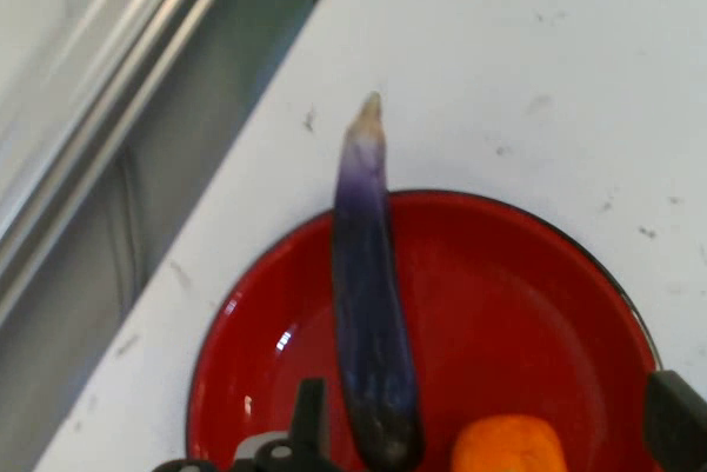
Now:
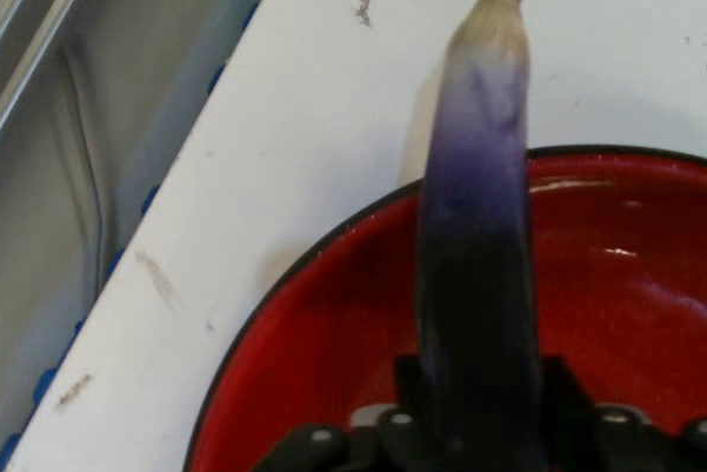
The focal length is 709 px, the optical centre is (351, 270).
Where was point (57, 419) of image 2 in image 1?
[115, 363]
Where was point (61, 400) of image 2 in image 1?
[119, 351]
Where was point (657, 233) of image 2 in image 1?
[461, 239]
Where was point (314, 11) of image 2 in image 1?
[281, 124]
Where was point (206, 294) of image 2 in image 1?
[210, 286]
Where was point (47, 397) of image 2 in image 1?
[109, 350]
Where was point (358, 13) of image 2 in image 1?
[306, 125]
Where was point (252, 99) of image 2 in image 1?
[243, 173]
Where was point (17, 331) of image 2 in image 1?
[64, 369]
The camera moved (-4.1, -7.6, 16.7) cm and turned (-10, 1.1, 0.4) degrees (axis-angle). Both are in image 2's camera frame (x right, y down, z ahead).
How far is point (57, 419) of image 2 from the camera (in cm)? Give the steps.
In image 1: (115, 363)
Lens distortion: small
Corrected for the turn = (115, 363) rotated by (10, -1.1, -0.4) degrees = (102, 241)
Disparity in y = 241 - 419 = -178 px
Pixels from centre = 241 - 270 = -29 px
Depth = (focal length · move down - pixels from centre · move ahead) / disparity = (709 · (-7.6) - (-29) · 16.7) / (-178) = (-5388.4 - (-484.3)) / (-178) = -4904.1 / (-178) = 27.6 cm
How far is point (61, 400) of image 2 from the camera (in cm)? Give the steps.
In image 1: (119, 351)
Lens distortion: small
Corrected for the turn = (119, 351) rotated by (10, -1.1, -0.4) degrees = (105, 229)
Disparity in y = 229 - 400 = -171 px
Pixels from centre = 229 - 270 = -41 px
Depth = (focal length · move down - pixels from centre · move ahead) / disparity = (709 · (-7.6) - (-41) · 16.7) / (-171) = (-5388.4 - (-684.7)) / (-171) = -4703.7 / (-171) = 27.5 cm
